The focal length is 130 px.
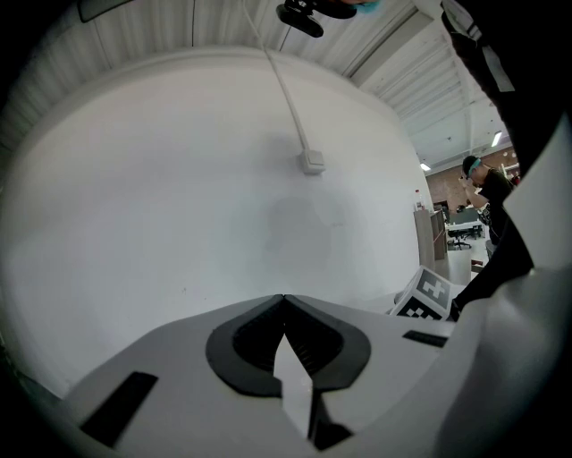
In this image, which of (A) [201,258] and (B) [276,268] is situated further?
(B) [276,268]

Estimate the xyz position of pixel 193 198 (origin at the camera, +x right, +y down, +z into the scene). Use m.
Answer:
(-0.281, -0.095, 0.361)

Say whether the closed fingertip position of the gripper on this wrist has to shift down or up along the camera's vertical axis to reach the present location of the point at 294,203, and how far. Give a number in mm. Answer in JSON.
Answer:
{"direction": "up", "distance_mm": 145}

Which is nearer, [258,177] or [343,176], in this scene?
[258,177]

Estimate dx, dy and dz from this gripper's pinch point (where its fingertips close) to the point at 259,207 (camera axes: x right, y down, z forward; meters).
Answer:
(-0.093, -0.125, 0.321)

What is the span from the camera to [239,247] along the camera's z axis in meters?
0.399

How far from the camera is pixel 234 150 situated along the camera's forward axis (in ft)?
1.365

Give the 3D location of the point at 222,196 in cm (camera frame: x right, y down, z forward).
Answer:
(-19.6, -10.3, 39.3)

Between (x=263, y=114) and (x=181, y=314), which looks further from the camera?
(x=263, y=114)

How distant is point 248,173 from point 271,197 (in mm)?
112

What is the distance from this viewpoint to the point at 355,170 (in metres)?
0.625

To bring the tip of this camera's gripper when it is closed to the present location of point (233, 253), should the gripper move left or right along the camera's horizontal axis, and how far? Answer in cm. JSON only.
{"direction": "left", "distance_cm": 16.6}

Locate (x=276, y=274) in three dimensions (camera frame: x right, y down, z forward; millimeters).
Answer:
(-30, 149, 431)

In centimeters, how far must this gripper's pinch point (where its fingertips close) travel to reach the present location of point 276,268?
33.4

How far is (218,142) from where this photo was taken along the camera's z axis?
15.66 inches

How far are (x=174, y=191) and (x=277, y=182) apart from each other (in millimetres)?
339

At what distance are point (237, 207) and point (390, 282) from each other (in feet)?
2.947

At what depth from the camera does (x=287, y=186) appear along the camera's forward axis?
47.3cm

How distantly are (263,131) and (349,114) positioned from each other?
2.361 feet

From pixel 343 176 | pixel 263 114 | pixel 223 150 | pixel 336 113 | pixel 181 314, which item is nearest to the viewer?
pixel 181 314

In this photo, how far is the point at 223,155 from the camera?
15.84 inches

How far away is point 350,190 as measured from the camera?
592 millimetres

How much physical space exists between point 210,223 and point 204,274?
154 mm

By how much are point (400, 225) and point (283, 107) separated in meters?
0.997

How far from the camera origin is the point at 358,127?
2.360 feet

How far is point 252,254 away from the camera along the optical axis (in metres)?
0.410

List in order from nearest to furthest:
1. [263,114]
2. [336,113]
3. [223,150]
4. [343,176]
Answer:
[223,150]
[263,114]
[343,176]
[336,113]
